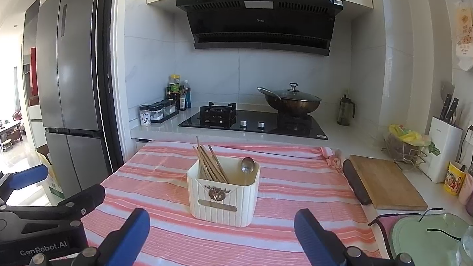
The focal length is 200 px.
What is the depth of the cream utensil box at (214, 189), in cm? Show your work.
True size ≈ 16.2 cm
Endpoints: (187, 186), (257, 195)
Size in pixels = √((257 - 187)² + (195 - 186)²) = 71 px
Depth = focal length · true size / size in pixels = 200 · 16.2 / 71 = 45.6 cm
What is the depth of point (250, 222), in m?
0.48
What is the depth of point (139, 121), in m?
1.06
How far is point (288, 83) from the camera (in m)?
1.26
